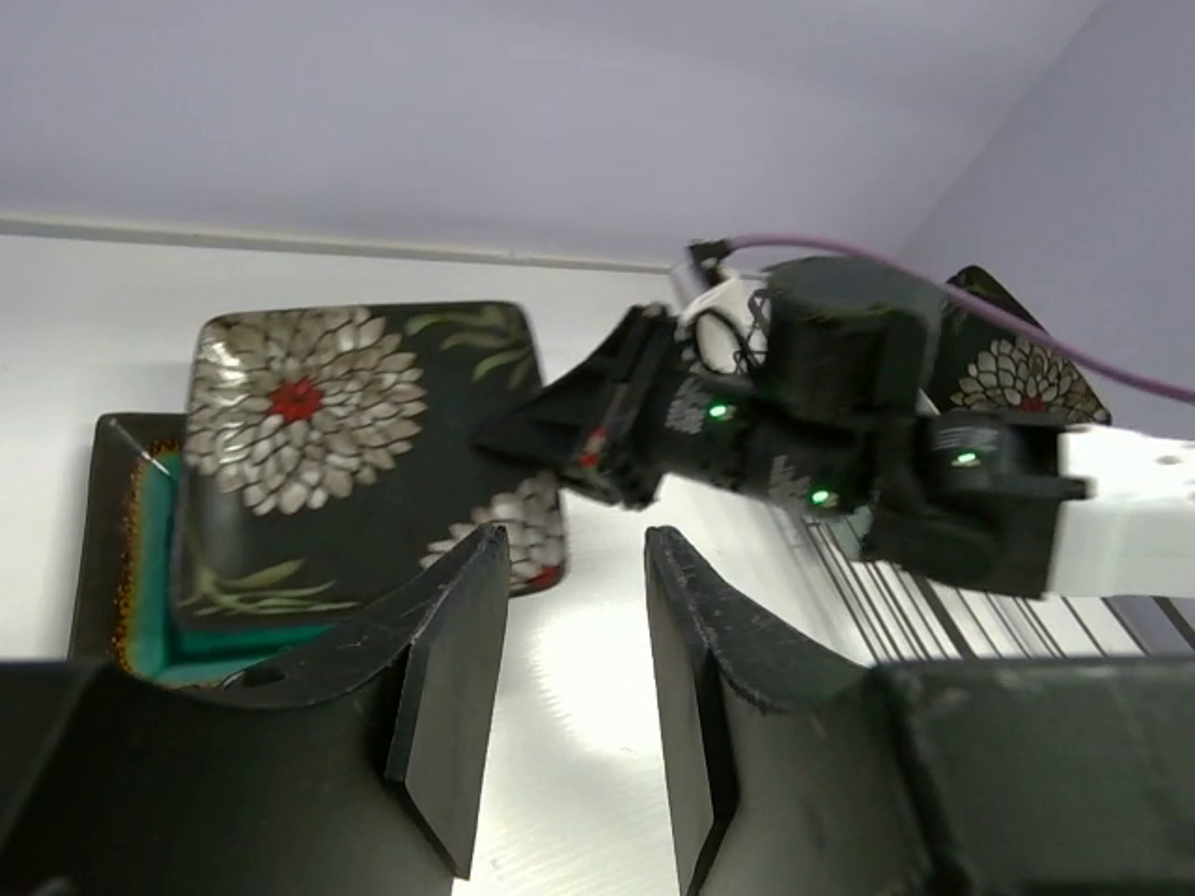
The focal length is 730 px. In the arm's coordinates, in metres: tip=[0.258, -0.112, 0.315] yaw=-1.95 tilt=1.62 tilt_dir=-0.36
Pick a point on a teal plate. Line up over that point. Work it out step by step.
Teal plate: at (133, 560)
Where the gripper would land: (382, 872)
Gap right in the image ~ -0.162 m
Gap up in the image ~ 0.133 m
Image right, in the arm's axes = (cos(yaw), sin(yaw)) = (cos(-1.95), sin(-1.95)) = (-0.370, -0.929)
Image up, in the arm's axes = (-sin(yaw), cos(yaw)) = (0.929, -0.370)
Move = gap right * image right + gap up * image up = -0.162 * (-0.370, -0.929) + 0.133 * (0.929, -0.370) = (0.183, 0.101) m
Goal = tip + move = (0.258, -0.112) + (0.183, 0.101) = (0.441, -0.011) m
Length of the move = sqrt(0.183**2 + 0.101**2) = 0.209 m
Lined up already (within 0.02 m)? 0.209 >= 0.02, so no
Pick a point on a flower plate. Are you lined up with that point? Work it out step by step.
Flower plate: at (355, 448)
Where the gripper would land: (382, 872)
Gap right in the image ~ -0.061 m
Gap up in the image ~ 0.173 m
Image right, in the arm's axes = (cos(yaw), sin(yaw)) = (cos(-1.95), sin(-1.95)) = (-0.370, -0.929)
Image up, in the arm's axes = (-sin(yaw), cos(yaw)) = (0.929, -0.370)
Move = gap right * image right + gap up * image up = -0.061 * (-0.370, -0.929) + 0.173 * (0.929, -0.370) = (0.183, -0.007) m
Goal = tip + move = (0.258, -0.112) + (0.183, -0.007) = (0.441, -0.119) m
Length of the move = sqrt(0.183**2 + (-0.007)**2) = 0.183 m
Lined up (within 0.02 m)? 0.183 >= 0.02, so no
